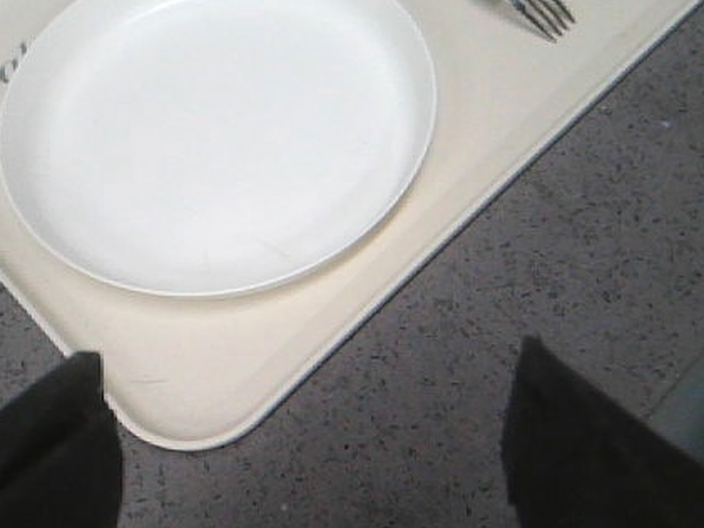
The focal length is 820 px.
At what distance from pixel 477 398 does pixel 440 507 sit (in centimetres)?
4.0

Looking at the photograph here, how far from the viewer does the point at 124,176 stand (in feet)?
1.14

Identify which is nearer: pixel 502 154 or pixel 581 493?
pixel 581 493

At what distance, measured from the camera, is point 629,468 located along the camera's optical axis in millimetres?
84

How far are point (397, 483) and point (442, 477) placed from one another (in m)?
0.01

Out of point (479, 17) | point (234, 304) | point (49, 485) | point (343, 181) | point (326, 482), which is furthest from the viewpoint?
point (479, 17)

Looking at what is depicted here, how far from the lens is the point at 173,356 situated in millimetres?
308

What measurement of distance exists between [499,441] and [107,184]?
7.51 inches

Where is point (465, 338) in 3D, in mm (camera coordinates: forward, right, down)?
(305, 42, 27)

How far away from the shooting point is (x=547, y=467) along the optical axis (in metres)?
0.10

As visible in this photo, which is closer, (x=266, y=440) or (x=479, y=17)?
(x=266, y=440)

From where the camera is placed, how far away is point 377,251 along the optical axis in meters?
0.32

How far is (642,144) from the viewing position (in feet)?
1.12

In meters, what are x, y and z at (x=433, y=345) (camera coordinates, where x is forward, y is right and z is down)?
(0.304, 0.030, 0.030)

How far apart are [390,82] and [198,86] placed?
0.09 metres

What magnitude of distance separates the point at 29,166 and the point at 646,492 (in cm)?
31.7

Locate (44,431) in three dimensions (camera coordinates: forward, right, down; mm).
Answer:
(87, -33, 18)

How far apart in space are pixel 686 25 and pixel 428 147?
0.14 m

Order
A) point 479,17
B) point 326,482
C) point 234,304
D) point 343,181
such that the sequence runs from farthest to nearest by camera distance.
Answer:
point 479,17 > point 343,181 > point 234,304 > point 326,482

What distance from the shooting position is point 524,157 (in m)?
0.34

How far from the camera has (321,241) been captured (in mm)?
325

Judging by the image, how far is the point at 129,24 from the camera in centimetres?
38.5

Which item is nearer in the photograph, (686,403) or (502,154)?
(686,403)
